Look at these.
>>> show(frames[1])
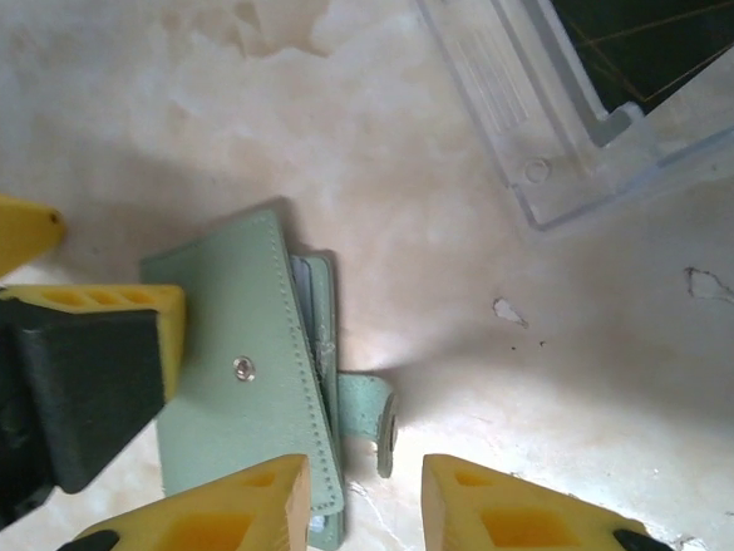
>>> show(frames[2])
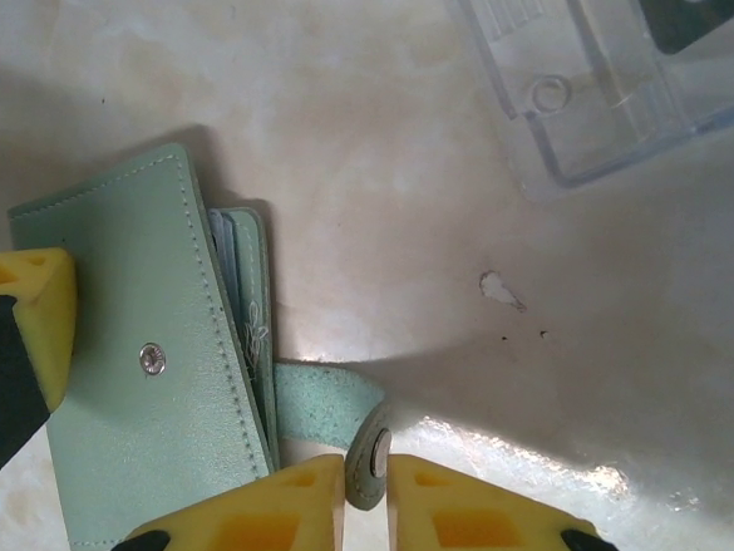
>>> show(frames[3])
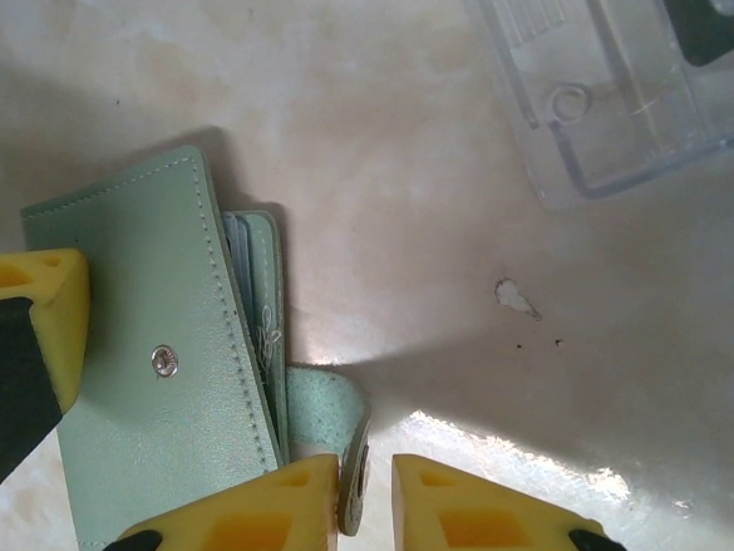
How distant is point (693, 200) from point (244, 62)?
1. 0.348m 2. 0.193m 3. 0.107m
3
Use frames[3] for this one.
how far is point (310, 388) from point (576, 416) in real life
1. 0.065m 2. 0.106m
1
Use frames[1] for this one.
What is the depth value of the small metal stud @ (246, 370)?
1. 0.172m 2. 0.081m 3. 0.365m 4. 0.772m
1
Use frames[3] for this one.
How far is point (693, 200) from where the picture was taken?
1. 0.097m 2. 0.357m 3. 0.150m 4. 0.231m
1
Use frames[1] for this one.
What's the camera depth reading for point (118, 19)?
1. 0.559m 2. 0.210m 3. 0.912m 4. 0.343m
2
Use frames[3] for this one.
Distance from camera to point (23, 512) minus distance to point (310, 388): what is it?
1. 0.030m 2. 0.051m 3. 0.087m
2
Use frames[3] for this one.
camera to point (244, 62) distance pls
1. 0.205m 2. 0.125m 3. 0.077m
2
